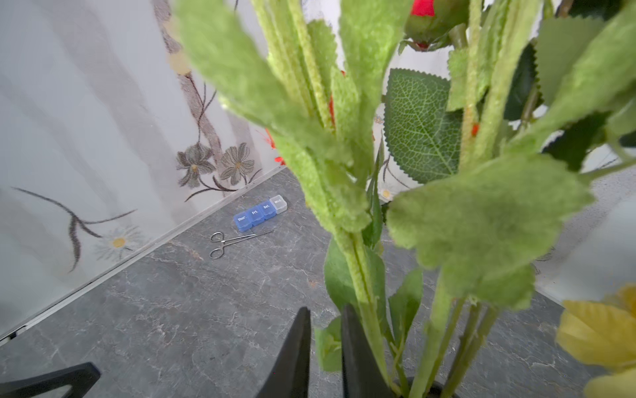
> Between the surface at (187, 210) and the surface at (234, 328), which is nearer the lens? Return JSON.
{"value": "surface at (234, 328)"}
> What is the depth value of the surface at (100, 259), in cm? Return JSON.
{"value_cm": 44.6}
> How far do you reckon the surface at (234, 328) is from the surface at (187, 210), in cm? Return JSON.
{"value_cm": 30.0}
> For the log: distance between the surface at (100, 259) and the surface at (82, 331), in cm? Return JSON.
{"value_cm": 13.7}
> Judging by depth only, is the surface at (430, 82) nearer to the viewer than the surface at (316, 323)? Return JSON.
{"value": true}
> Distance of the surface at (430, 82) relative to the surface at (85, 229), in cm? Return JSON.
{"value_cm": 57.8}
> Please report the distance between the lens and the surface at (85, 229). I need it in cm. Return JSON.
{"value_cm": 40.6}
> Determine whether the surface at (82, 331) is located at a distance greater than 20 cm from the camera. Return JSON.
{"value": true}
